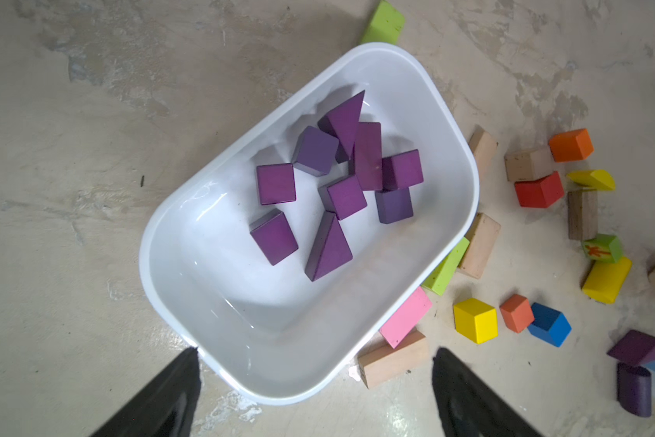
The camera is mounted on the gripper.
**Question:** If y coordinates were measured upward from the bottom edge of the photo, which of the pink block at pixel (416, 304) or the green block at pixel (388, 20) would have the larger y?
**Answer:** the green block

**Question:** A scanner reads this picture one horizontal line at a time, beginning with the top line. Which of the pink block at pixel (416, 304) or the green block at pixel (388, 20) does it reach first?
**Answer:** the green block

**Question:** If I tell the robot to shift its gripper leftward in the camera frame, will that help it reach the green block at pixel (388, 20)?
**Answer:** no

